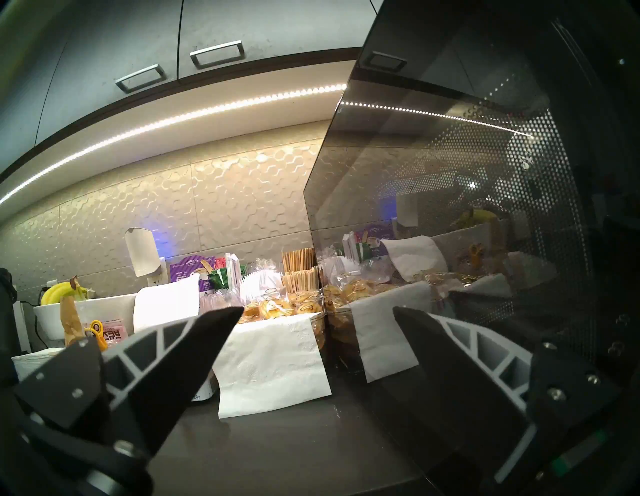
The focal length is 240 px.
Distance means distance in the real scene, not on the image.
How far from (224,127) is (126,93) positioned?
0.987 feet

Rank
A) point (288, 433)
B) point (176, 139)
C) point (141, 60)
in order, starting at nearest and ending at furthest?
point (288, 433)
point (141, 60)
point (176, 139)

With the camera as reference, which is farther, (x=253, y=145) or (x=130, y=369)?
(x=253, y=145)

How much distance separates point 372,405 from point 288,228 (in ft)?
1.885

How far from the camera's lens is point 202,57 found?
1.447ft

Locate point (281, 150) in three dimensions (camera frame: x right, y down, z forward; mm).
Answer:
(-121, -318, 789)

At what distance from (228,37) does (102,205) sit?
726 mm

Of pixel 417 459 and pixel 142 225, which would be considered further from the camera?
pixel 142 225

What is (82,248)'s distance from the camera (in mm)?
745

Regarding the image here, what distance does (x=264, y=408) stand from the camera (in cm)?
31.0

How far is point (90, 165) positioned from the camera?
2.238 feet

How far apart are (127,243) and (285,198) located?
0.508 meters

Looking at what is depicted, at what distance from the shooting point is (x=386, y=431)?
232 millimetres

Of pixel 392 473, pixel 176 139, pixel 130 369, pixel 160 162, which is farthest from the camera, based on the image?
pixel 160 162

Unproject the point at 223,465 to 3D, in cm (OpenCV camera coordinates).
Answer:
(-9.8, 22.6, 21.1)

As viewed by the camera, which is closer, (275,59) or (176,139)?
(275,59)

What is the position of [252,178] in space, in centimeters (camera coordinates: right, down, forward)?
(-21.4, -22.4, 78.0)

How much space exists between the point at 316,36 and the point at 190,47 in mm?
274

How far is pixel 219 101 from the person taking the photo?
564mm

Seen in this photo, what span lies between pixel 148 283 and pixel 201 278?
0.745 ft

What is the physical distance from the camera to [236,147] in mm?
785

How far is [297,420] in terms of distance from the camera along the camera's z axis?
0.279 m

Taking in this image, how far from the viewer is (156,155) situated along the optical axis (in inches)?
30.55
